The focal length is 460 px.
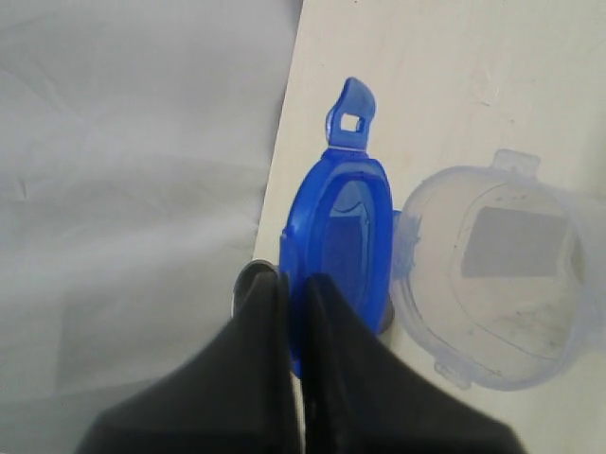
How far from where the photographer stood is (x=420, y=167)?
39.4 cm

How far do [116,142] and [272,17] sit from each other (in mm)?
219

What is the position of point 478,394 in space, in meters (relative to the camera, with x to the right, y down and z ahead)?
(0.132, 0.141, 0.351)

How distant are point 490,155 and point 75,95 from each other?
369mm

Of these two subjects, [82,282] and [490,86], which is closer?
[490,86]

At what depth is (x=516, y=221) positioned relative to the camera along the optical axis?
32.8 centimetres

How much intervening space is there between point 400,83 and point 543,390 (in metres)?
0.263

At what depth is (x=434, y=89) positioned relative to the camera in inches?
15.19

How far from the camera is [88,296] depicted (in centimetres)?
50.1

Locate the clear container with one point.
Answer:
(497, 283)

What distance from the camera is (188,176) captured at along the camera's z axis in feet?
1.724

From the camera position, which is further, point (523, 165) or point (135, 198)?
point (135, 198)

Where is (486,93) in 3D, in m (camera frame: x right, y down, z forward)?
(0.137, -0.084, 0.348)

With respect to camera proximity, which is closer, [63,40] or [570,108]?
[570,108]

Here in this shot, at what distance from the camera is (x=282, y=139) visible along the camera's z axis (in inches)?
21.97

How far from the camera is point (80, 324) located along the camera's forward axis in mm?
504

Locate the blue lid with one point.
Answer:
[343,218]

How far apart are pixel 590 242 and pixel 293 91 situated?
1.151 feet

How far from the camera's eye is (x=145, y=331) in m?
0.550
